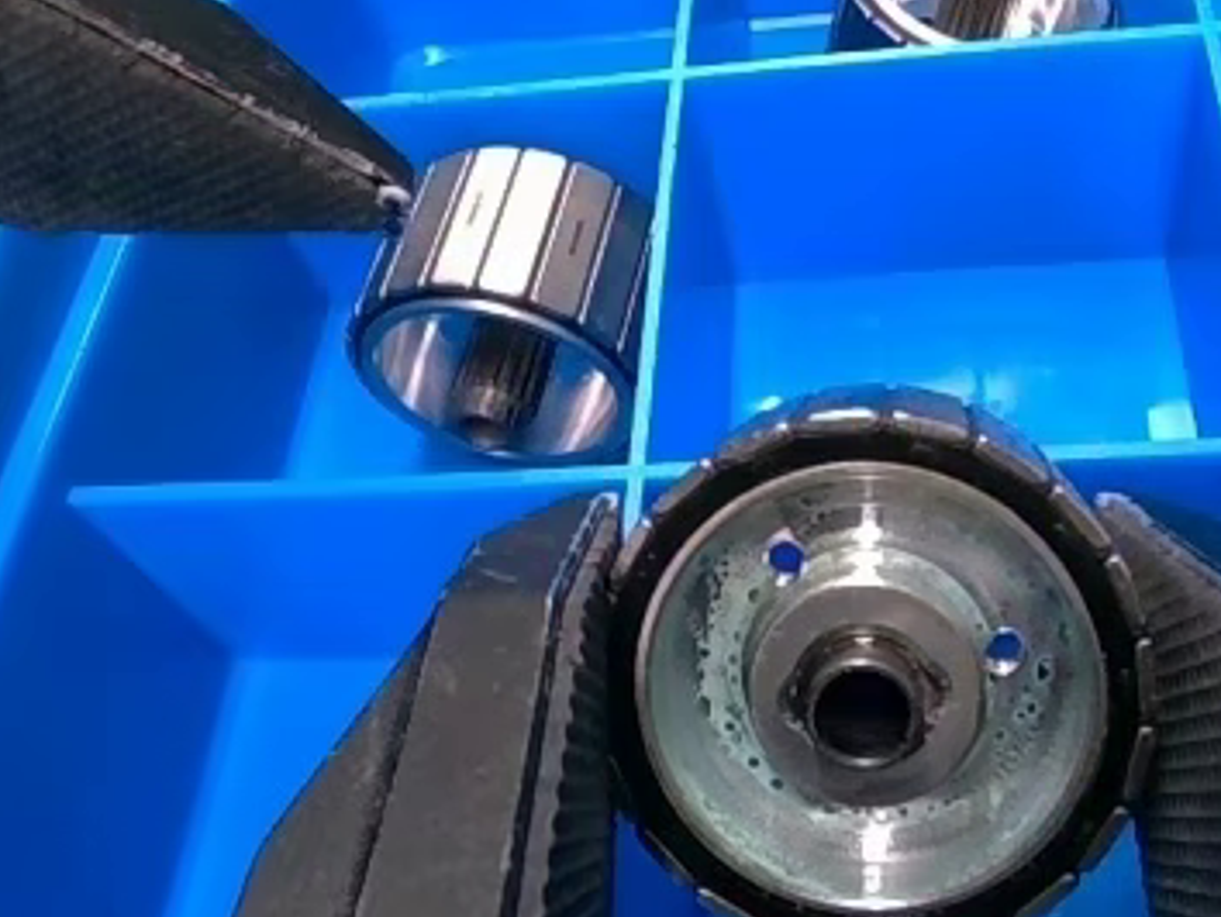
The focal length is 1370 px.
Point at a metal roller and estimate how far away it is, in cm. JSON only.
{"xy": [501, 301], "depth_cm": 13.6}
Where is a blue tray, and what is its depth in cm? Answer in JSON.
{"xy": [81, 542], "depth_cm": 12.8}
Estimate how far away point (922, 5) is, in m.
0.163
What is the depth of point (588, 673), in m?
0.081
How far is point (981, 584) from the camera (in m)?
0.085
